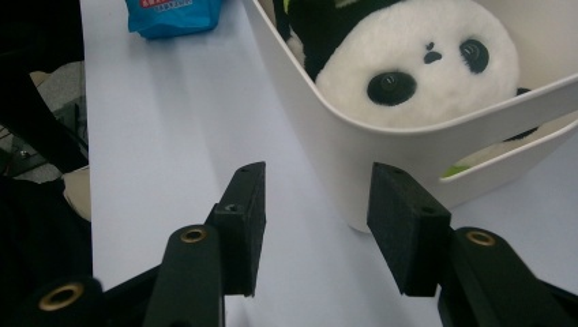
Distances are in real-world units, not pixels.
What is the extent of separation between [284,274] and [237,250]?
16.8 centimetres

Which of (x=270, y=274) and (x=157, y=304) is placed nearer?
(x=157, y=304)

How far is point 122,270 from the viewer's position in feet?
0.83

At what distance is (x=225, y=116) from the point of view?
0.33 m

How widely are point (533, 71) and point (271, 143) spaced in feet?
0.70

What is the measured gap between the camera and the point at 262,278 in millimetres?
230

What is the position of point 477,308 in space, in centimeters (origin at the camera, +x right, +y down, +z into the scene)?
(3.4, 2.6, 5.3)

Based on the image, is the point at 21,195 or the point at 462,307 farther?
the point at 21,195

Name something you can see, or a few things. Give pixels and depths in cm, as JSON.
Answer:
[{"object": "panda toy", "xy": [416, 64], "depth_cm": 17.2}]

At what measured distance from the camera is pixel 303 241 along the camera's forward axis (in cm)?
24.0

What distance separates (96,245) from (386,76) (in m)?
0.28

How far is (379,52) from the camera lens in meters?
0.18

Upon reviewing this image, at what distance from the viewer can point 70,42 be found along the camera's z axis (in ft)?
3.94

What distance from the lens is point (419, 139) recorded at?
0.349ft

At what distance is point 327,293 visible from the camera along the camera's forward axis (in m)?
0.22

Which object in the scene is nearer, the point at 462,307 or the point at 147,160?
the point at 462,307

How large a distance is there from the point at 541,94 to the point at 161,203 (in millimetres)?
282

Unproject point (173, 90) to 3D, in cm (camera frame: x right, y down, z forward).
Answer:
(-14.0, -8.9, 36.0)
